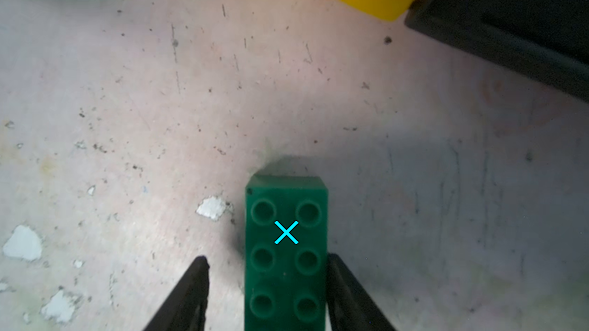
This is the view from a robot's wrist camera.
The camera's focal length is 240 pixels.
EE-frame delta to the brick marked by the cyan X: right by 1.0 centimeters, up by 1.6 centimeters, forward by 0.3 centimeters
